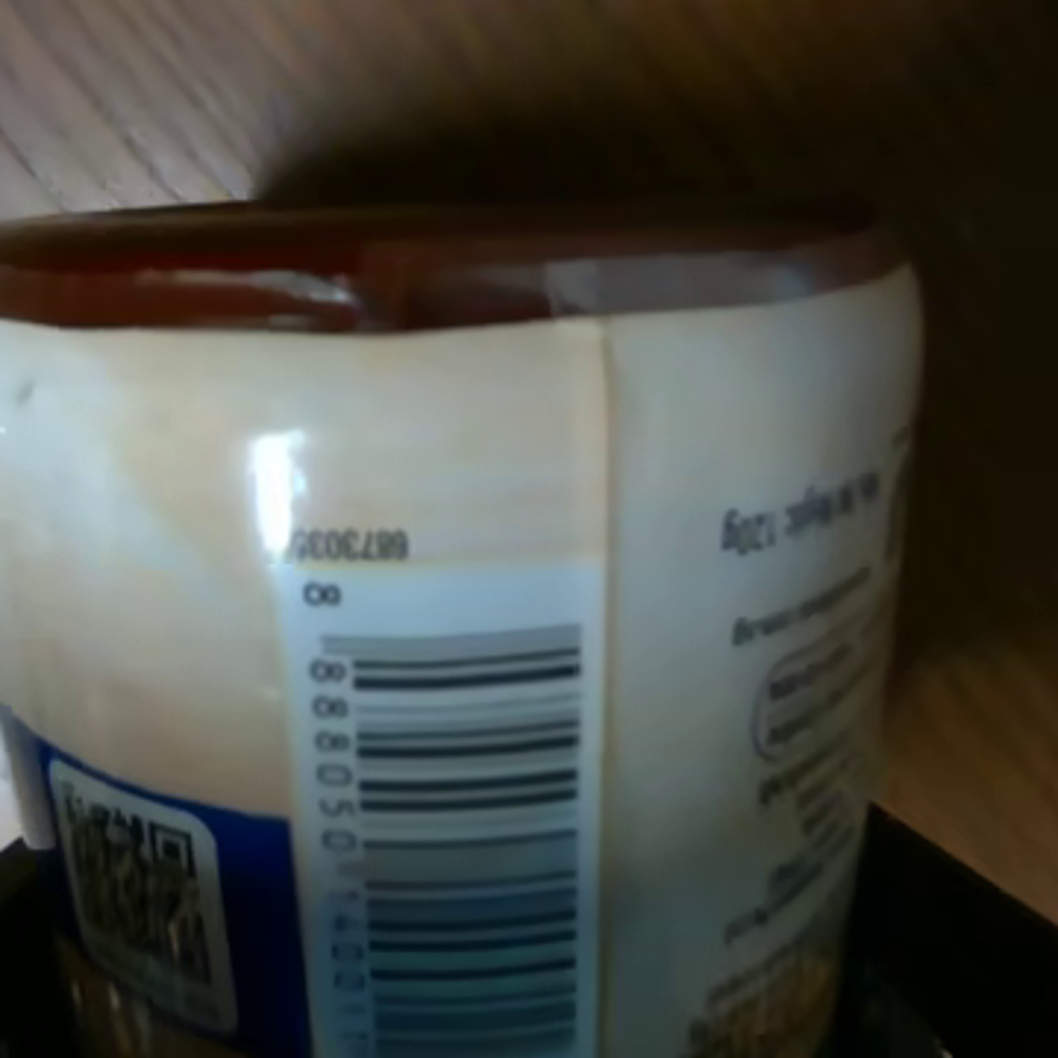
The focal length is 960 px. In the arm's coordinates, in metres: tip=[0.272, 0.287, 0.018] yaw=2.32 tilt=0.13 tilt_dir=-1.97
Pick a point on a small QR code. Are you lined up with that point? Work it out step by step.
Small QR code: at (133, 880)
Spot straight below the gripper: (438, 730)
Offset right in the picture ≈ -0.017 m
Offset up in the picture ≈ 0.021 m (measured parallel to the ground, though from here the point appears below the landing spot)
Picture right, in the arm's axes = (cos(yaw), sin(yaw)) = (cos(2.32), sin(2.32)) = (-0.681, 0.732)
Picture up, in the arm's axes = (-sin(yaw), cos(yaw)) = (-0.732, -0.681)
Move = offset right × picture right + offset up × picture up = -0.017 × (-0.681, 0.732) + 0.021 × (-0.732, -0.681) = (-0.004, -0.027) m
Target = tip + move = (0.272, 0.287) + (-0.004, -0.027) = (0.268, 0.260) m
Distance to move = √((-0.004)² + (-0.027)²) = 0.027 m
Lined up (within 0.02 m)? 0.027 ≥ 0.02, so no
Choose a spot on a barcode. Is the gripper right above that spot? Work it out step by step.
Barcode: at (451, 853)
Spot straight below the gripper: (438, 730)
Offset right in the picture ≈ 0.003 m
Offset up in the picture ≈ 0.027 m (measured parallel to the ground, though from here the point appears below the landing spot)
Picture right, in the arm's axes = (cos(yaw), sin(yaw)) = (cos(2.32), sin(2.32)) = (-0.681, 0.732)
Picture up, in the arm's axes = (-sin(yaw), cos(yaw)) = (-0.732, -0.681)
Move = offset right × picture right + offset up × picture up = 0.003 × (-0.681, 0.732) + 0.027 × (-0.732, -0.681) = (-0.022, -0.016) m
Target = tip + move = (0.272, 0.287) + (-0.022, -0.016) = (0.250, 0.271) m
Distance to move = √((-0.022)² + (-0.016)²) = 0.027 m
Lined up (within 0.02 m)? 0.027 ≥ 0.02, so no
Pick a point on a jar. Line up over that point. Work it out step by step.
Jar: at (436, 504)
Spot straight below the gripper: (438, 730)
Offset right in the picture ≈ 0.002 m
Offset up in the picture ≈ 0.048 m
Picture right, in the arm's axes = (cos(yaw), sin(yaw)) = (cos(2.32), sin(2.32)) = (-0.681, 0.732)
Picture up, in the arm's axes = (-sin(yaw), cos(yaw)) = (-0.732, -0.681)
Move = offset right × picture right + offset up × picture up = 0.002 × (-0.681, 0.732) + 0.048 × (-0.732, -0.681) = (-0.036, -0.031) m
Target = tip + move = (0.272, 0.287) + (-0.036, -0.031) = (0.236, 0.256) m
Distance to move = √((-0.036)² + (-0.031)²) = 0.048 m
Lined up before moving (within 0.02 m)? 0.048 ≥ 0.02, so no
